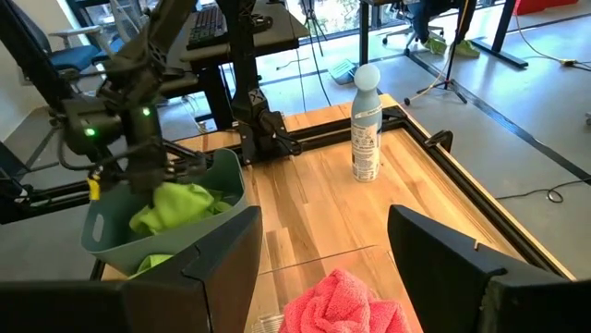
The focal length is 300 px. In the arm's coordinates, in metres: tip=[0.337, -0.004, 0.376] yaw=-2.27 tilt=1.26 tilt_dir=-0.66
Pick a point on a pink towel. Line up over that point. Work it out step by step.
Pink towel: pixel (337, 308)
Going straight down, the gripper lands: below the picture
Offset right in the picture: about -0.002 m
Offset up in the picture: about 0.113 m
Picture right, in the arm's axes = (cos(yaw), sin(yaw)) = (cos(-2.27), sin(-2.27)) = (-0.644, -0.765)
Picture up, in the arm's axes = (-sin(yaw), cos(yaw)) = (0.765, -0.644)
Move = offset right * picture right + offset up * picture up = -0.002 * (-0.644, -0.765) + 0.113 * (0.765, -0.644) = (0.088, -0.071) m
Target = tip + move = (0.337, -0.004) + (0.088, -0.071) = (0.425, -0.075) m
Distance to move = sqrt(0.088^2 + (-0.071)^2) = 0.113 m
Lined up already (within 0.02 m)? 0.113 >= 0.02, so no
